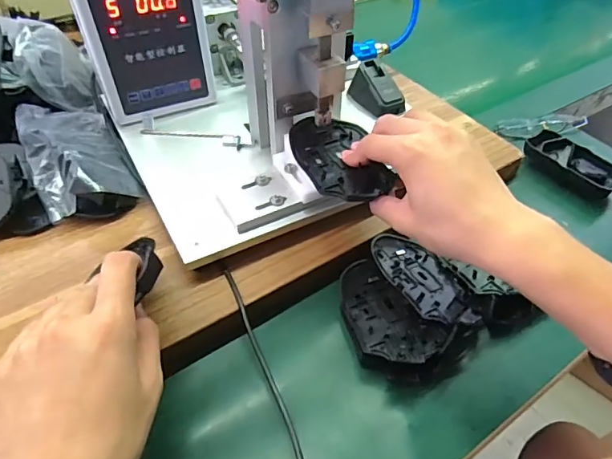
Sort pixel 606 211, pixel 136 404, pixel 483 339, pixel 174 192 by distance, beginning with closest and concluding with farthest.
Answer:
pixel 136 404 → pixel 483 339 → pixel 174 192 → pixel 606 211

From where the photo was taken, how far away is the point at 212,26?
54.3cm

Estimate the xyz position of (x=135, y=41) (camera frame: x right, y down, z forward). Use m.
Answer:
(-0.160, -0.177, 0.454)

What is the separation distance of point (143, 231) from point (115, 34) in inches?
7.17

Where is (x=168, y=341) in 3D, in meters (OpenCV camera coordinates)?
(-0.103, 0.084, 0.358)

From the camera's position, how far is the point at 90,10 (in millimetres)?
422

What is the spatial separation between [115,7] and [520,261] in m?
0.401

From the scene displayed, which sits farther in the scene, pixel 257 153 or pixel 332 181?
pixel 257 153

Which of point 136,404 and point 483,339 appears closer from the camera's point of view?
point 136,404

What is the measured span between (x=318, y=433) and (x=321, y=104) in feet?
0.855

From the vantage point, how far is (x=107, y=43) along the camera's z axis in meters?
0.444

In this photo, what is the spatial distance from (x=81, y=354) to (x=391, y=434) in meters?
0.212

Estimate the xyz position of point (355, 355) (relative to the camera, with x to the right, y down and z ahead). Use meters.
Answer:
(0.041, 0.102, 0.375)

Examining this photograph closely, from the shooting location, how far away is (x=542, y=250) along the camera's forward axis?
0.908 ft

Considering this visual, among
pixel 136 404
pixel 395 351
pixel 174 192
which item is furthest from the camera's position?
pixel 174 192

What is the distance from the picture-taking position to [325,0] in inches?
13.00

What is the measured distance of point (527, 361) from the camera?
36.7cm

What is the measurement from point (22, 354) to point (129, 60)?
309 mm

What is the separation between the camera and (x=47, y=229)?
1.409 ft

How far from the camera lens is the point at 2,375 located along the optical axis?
25.3cm

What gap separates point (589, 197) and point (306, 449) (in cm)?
42.4

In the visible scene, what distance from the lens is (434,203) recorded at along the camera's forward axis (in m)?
0.311

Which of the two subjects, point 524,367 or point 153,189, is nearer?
point 524,367
